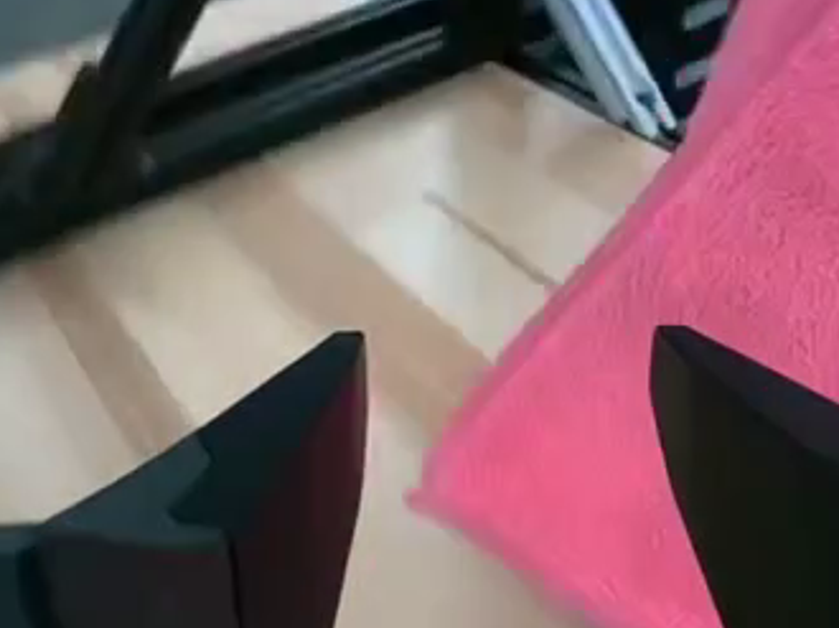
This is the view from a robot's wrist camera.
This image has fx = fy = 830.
> how much to nudge the hand left or right for the pink towel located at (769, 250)
No need to be exact. Use a full sentence.
The lateral move that lines the hand up with the pink towel is 2 in to the right.
> Along the gripper's pointing direction, would the pink towel lie beyond a 4 in advance? Answer yes or no.
no
